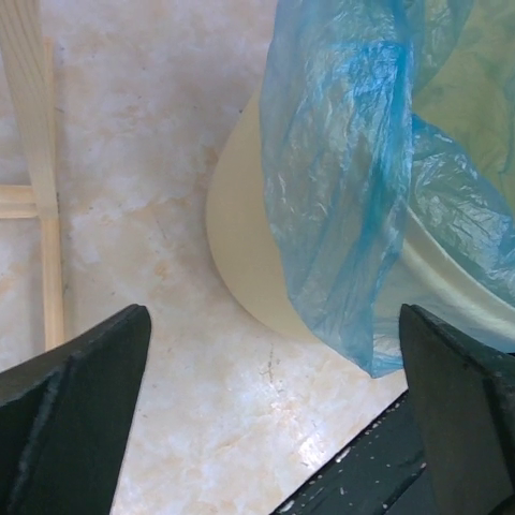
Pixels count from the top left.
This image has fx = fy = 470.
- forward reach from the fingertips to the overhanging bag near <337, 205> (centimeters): 3.9
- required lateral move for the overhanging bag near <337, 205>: right
